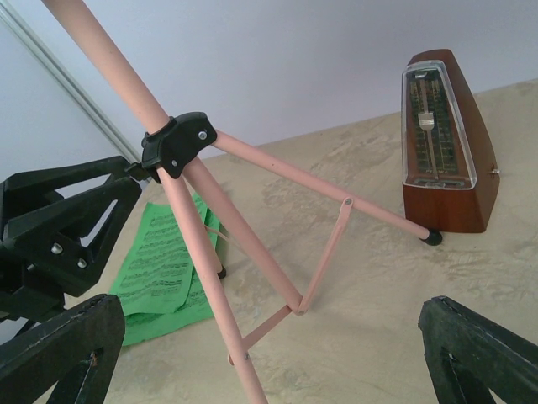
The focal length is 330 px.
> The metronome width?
10.5 cm.
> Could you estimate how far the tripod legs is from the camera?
31.6 cm.
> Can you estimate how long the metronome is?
20.3 cm.
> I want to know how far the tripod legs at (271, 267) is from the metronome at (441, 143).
22.1 cm.
